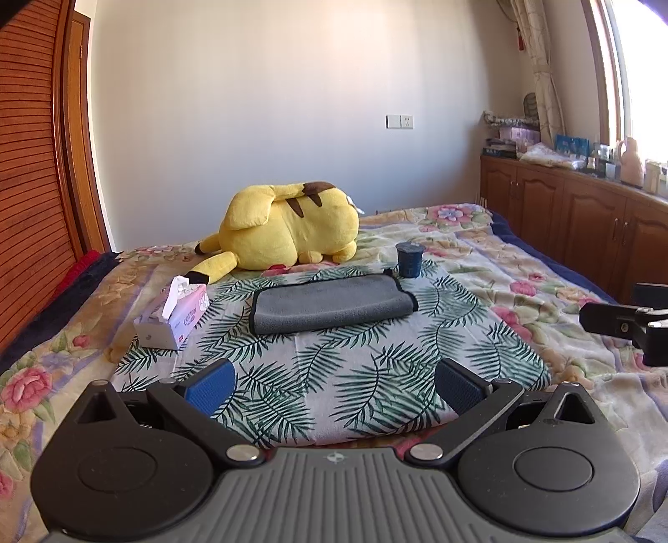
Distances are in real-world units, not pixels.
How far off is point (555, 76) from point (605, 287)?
134.0cm

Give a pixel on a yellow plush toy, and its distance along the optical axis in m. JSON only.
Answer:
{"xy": [289, 227], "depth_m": 0.809}

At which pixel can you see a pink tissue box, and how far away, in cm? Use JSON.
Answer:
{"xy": [173, 313], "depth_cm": 48.3}

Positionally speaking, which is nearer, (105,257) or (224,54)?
(105,257)

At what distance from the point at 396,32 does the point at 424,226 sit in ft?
4.530

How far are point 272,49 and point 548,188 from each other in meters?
1.693

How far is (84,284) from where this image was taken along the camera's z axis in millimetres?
670

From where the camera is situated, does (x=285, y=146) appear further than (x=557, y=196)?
Yes

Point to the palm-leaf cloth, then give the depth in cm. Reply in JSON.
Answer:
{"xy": [334, 384], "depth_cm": 40.2}

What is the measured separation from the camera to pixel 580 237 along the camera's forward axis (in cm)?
110.9

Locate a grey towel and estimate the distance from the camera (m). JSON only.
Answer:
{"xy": [329, 303], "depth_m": 0.578}

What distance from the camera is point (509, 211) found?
5.405 ft

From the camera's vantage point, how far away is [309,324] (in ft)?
1.699

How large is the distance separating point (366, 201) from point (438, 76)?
3.198 feet

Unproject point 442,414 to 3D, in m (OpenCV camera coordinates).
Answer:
(0.127, 0.153, 0.342)

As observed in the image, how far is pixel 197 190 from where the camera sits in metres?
1.666

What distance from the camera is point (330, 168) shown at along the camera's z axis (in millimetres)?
1741

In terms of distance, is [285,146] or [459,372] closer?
[459,372]

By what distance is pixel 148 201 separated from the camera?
162.8 cm

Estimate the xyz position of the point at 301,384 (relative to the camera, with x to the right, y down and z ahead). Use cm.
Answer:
(-5.0, 12.8, 40.7)

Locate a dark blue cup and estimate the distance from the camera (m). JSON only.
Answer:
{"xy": [410, 260], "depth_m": 0.670}

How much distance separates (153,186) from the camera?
5.234 ft
